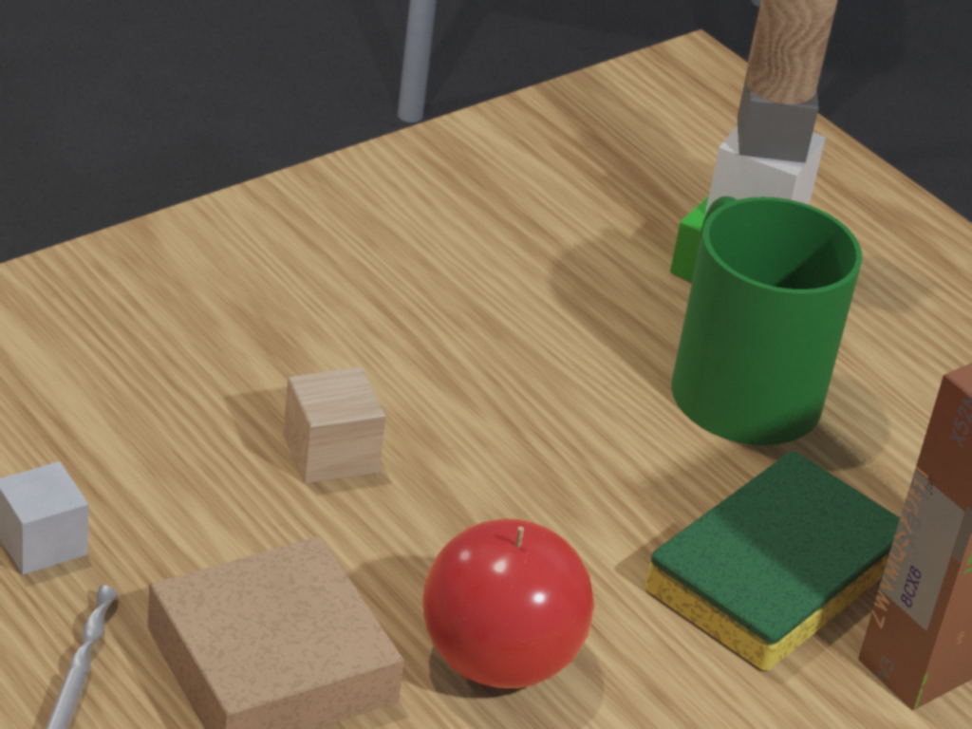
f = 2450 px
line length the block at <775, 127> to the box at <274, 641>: 16.3 in
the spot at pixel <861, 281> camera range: 53.8 in
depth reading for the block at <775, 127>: 50.8 in
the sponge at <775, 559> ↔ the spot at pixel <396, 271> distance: 11.5 in
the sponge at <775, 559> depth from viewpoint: 45.1 in
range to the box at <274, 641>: 41.9 in
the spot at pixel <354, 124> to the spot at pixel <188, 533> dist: 62.7 in
